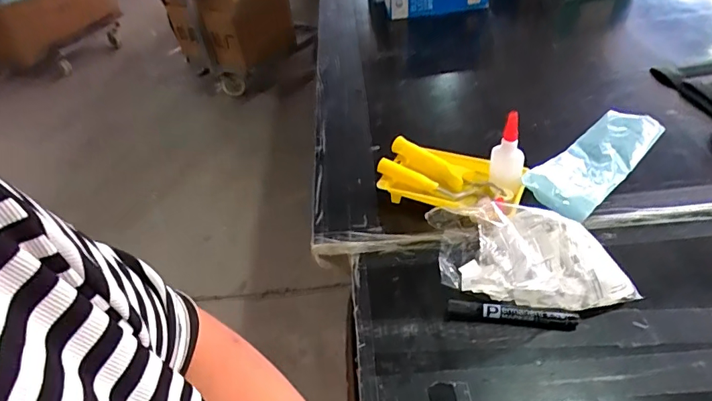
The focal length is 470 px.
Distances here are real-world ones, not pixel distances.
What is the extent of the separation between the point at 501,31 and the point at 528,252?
84.1 centimetres

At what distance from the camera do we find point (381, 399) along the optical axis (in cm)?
48.7

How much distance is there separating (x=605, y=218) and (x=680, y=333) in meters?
0.176

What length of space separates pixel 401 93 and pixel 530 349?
55.7 centimetres

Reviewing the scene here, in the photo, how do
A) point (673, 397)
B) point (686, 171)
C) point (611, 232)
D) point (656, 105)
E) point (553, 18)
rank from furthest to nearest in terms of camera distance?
1. point (553, 18)
2. point (656, 105)
3. point (686, 171)
4. point (611, 232)
5. point (673, 397)

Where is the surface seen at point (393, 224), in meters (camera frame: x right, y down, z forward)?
(0.058, 0.036, 0.713)

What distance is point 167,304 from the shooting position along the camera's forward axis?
0.349m

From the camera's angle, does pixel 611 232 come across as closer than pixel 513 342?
No

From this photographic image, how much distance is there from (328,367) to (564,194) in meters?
0.982

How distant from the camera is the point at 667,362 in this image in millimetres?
486

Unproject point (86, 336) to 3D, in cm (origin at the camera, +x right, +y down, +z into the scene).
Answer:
(-12.0, 6.1, 21.0)

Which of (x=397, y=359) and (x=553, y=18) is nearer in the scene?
(x=397, y=359)

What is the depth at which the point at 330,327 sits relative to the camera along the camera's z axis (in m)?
1.479

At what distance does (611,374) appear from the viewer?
1.587ft

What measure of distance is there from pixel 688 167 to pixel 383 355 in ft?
1.785

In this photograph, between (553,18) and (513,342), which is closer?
(513,342)

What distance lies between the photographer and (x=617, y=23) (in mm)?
1309

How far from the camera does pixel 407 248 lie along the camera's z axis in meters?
0.633

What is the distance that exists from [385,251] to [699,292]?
1.217ft

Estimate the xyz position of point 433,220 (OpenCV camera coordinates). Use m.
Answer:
(0.093, 0.024, 0.564)

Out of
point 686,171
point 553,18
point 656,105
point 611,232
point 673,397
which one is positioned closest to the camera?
point 673,397

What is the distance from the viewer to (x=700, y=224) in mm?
617

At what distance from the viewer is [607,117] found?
802 mm
